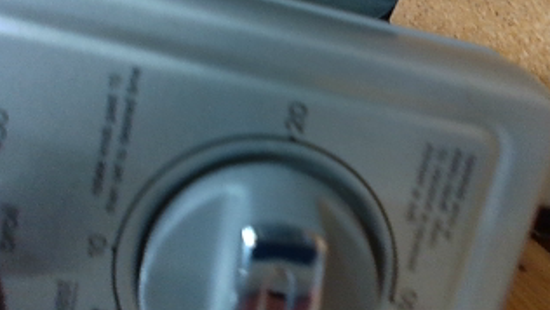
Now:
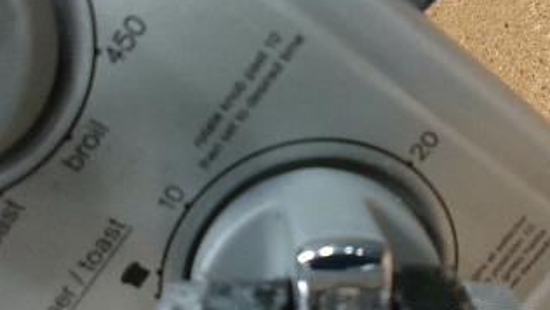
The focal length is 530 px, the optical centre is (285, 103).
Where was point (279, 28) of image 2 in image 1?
[114, 69]
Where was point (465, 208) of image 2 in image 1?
[367, 156]
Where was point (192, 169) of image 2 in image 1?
[102, 216]
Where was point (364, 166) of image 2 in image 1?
[252, 155]
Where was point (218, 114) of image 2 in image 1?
[100, 162]
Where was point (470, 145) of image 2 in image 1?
[342, 99]
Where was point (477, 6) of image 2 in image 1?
out of view
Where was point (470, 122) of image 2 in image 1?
[331, 79]
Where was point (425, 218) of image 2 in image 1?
[333, 179]
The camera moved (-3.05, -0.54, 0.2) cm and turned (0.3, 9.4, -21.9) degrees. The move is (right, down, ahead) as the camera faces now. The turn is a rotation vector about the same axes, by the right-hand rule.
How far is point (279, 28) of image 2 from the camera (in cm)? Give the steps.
Same point in image 1: (114, 69)
Lens distortion: small
Without the rotation = (114, 69) rotated by (-0.3, -9.4, 21.9) degrees = (41, -13)
Shift in x = 41 - 279 = -238 px
Pixels from centre = 41 - 285 = -244 px
Depth = (focal length * move right - pixels from centre * move ahead) / shift = (530 * (-3.05) - (-244) * 0.2) / (-238) = (-1616.5 - (-48.8)) / (-238) = -1567.7 / (-238) = 6.6 cm
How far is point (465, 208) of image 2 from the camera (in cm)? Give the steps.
Same point in image 1: (367, 156)
Lens distortion: small
Without the rotation = (367, 156) rotated by (-0.3, -9.4, 21.9) degrees = (256, 168)
Shift in x = 256 - 465 = -209 px
Pixels from centre = 256 - 285 = -29 px
Depth = (focal length * move right - pixels from centre * move ahead) / shift = (530 * (-3.05) - (-29) * 0.2) / (-209) = (-1616.5 - (-5.8)) / (-209) = -1610.7 / (-209) = 7.7 cm
